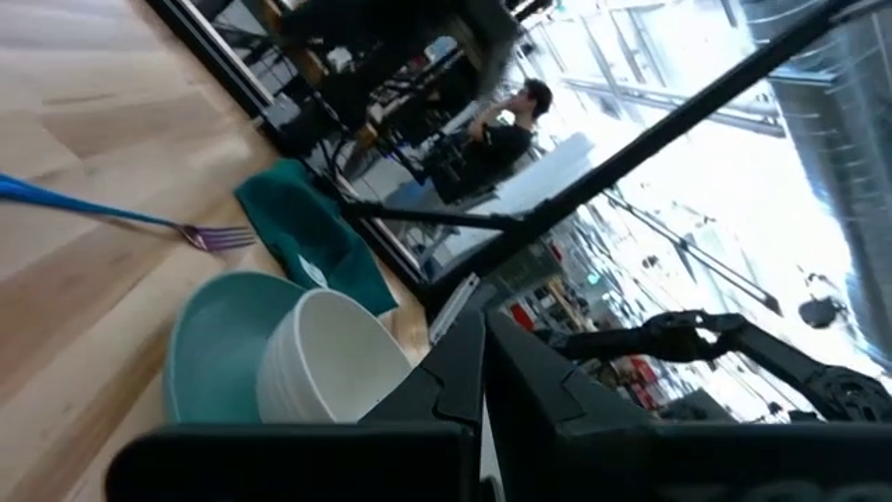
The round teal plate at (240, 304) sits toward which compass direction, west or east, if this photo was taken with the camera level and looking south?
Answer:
east
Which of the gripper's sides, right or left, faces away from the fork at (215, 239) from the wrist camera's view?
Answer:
right
